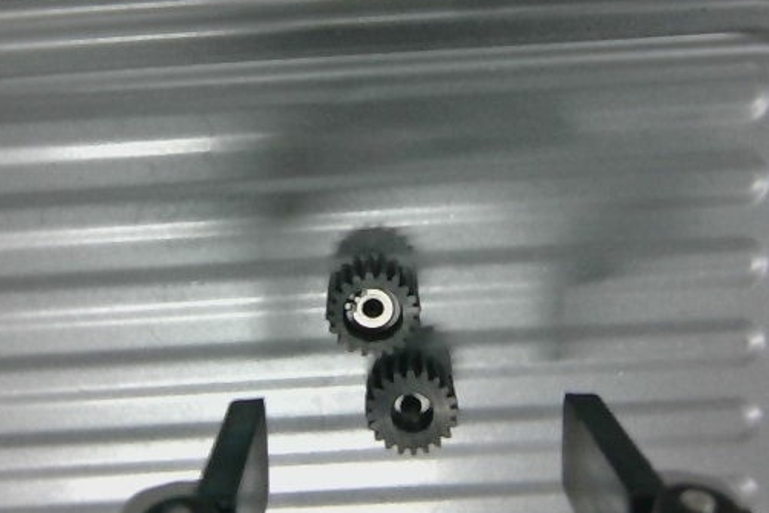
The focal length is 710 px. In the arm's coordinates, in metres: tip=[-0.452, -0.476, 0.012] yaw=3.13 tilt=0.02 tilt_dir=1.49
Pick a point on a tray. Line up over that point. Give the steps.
Tray: at (327, 6)
Going straight down, the gripper lands at: (413, 433)
Error right in the picture ≈ -0.018 m
Error up in the picture ≈ 0.096 m
Picture right, in the arm's axes = (cos(yaw), sin(yaw)) = (cos(3.13), sin(3.13)) = (-1.000, 0.012)
Picture up, in the arm's axes = (-sin(yaw), cos(yaw)) = (-0.012, -1.000)
Move = error right × picture right + error up × picture up = -0.018 × (-1.000, 0.012) + 0.096 × (-0.012, -1.000) = (0.017, -0.096) m
Target = tip + move = (-0.452, -0.476) + (0.017, -0.096) = (-0.435, -0.572) m
Length of the move = √(0.017² + (-0.096)²) = 0.097 m
Lined up before moving (within 0.02 m)? 0.097 ≥ 0.02, so no
